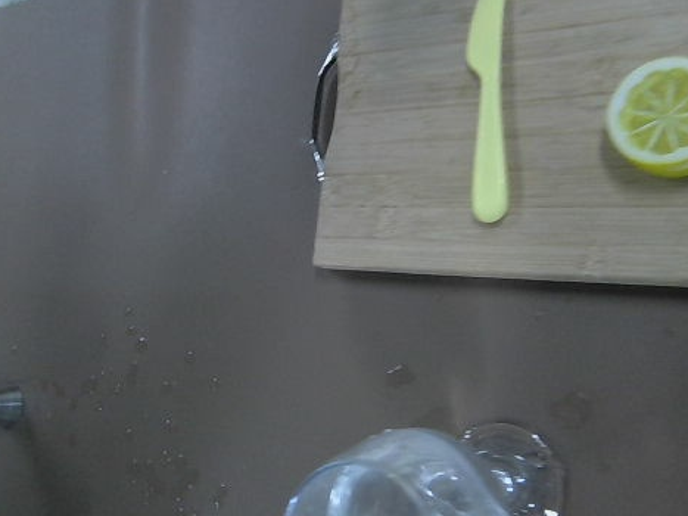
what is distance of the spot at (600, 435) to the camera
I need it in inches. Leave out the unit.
15.4
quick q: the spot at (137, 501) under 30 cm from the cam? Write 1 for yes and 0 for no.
0
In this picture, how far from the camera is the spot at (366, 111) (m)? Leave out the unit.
0.477
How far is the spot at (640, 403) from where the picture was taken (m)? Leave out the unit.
0.385
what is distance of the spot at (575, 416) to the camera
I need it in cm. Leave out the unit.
40.0
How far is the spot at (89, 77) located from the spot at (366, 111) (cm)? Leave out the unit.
32.5
